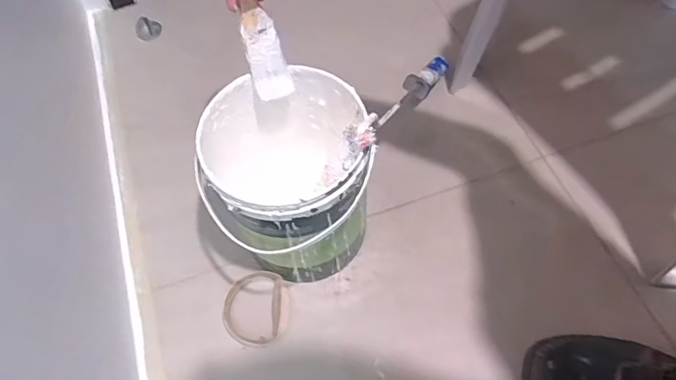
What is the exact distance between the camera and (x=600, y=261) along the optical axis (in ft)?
2.02

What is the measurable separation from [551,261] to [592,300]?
0.06 m

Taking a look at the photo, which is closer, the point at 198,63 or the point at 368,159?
the point at 368,159

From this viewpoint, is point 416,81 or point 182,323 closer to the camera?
point 182,323

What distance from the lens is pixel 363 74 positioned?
77.6 cm

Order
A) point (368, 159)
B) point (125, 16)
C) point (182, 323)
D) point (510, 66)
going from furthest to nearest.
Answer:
point (125, 16)
point (510, 66)
point (182, 323)
point (368, 159)

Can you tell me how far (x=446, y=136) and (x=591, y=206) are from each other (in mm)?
217

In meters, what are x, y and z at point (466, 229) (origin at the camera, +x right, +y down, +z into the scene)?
(0.170, 0.053, 0.651)

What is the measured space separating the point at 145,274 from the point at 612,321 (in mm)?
580

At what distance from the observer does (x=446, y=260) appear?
0.64 m

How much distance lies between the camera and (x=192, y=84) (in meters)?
0.81

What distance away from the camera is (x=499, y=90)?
29.91 inches

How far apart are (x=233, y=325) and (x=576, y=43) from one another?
690 millimetres

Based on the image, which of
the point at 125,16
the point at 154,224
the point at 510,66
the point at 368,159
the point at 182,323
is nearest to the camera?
the point at 368,159

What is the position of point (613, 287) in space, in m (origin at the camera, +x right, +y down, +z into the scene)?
(0.337, 0.119, 0.600)

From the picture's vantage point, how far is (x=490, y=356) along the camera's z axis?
0.57m

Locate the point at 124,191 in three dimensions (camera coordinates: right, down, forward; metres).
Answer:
(-0.305, 0.002, 0.701)

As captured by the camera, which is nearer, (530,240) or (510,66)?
(530,240)

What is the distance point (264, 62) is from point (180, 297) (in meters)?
0.32

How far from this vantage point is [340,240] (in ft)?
1.83

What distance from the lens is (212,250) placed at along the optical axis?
640mm

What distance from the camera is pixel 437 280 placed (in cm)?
62.4

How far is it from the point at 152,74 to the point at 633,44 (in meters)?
0.79
